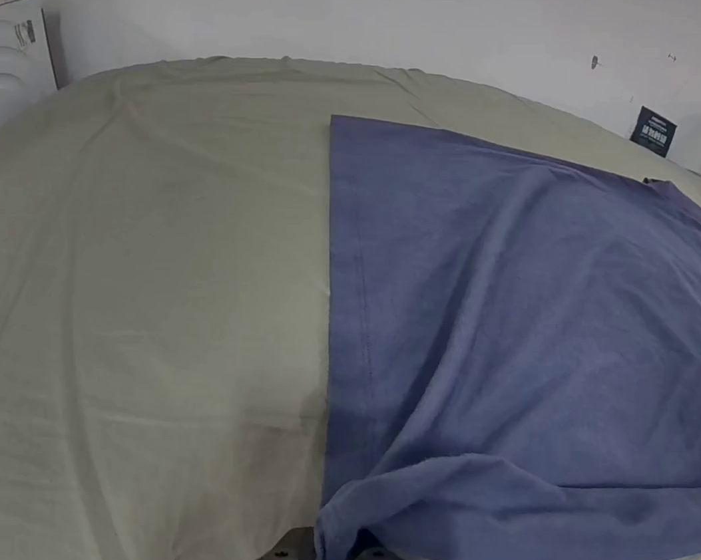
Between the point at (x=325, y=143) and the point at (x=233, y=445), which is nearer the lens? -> The point at (x=233, y=445)
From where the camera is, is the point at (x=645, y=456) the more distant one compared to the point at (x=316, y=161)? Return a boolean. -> False
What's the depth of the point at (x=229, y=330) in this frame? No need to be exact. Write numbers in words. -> Two hundred millimetres
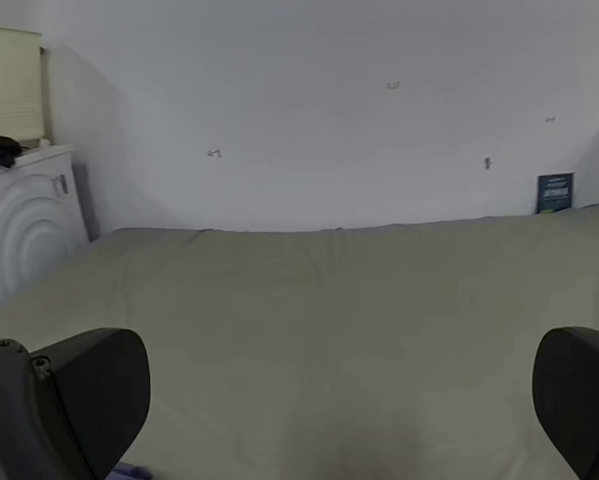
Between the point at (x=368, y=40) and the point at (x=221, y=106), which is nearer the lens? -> The point at (x=368, y=40)
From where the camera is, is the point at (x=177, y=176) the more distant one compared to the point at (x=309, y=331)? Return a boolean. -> True
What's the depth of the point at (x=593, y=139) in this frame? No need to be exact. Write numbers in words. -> Nine hundred seventy millimetres
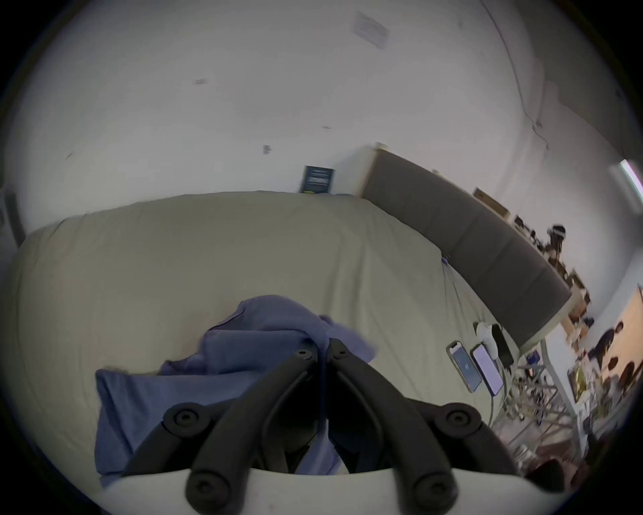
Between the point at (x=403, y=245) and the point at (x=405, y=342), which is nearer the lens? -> The point at (x=405, y=342)
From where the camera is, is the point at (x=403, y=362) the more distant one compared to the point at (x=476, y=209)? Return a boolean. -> False
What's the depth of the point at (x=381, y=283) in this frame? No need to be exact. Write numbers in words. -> Four hundred eighty-two millimetres
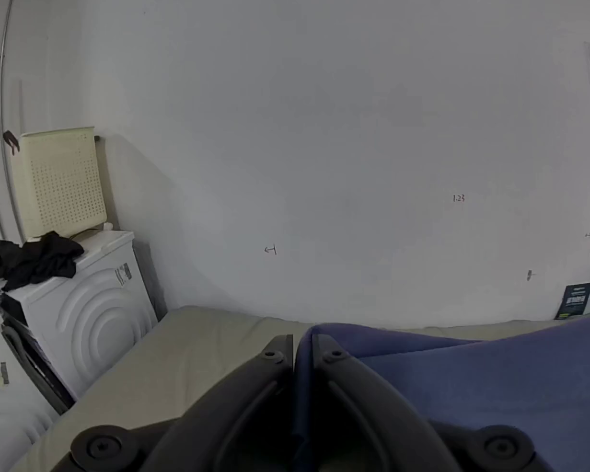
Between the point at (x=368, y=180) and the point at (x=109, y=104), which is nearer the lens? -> The point at (x=368, y=180)
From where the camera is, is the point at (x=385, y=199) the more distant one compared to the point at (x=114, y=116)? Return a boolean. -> False
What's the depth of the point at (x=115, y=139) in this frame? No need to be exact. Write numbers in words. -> One thousand forty-seven millimetres
